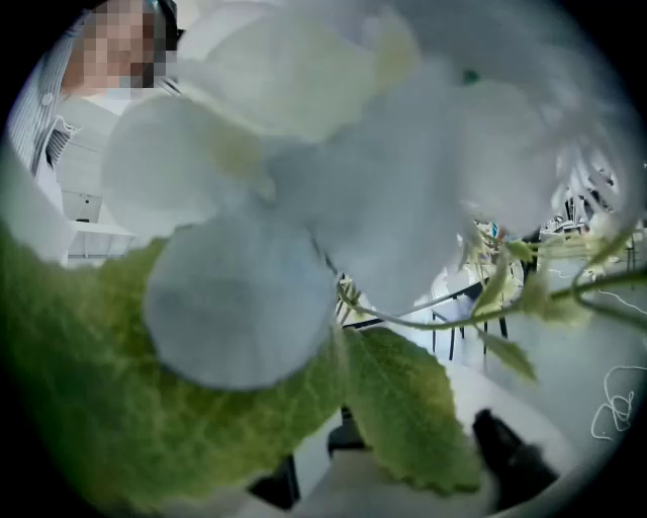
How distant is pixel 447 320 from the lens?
943mm

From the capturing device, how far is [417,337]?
1.505 m
